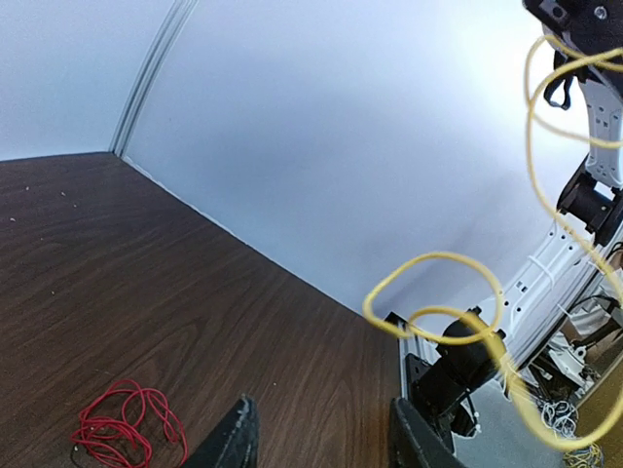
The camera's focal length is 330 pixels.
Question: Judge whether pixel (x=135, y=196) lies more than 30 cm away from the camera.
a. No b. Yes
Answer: b

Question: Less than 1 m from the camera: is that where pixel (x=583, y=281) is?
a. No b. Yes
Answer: b

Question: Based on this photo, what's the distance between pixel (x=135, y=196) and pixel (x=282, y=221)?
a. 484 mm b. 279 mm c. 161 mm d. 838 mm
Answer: b

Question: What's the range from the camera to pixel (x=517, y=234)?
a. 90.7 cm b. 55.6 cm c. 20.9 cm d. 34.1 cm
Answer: b

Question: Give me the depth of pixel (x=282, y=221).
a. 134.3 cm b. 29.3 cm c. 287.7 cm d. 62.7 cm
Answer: d

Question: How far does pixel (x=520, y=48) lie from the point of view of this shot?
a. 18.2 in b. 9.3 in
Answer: a

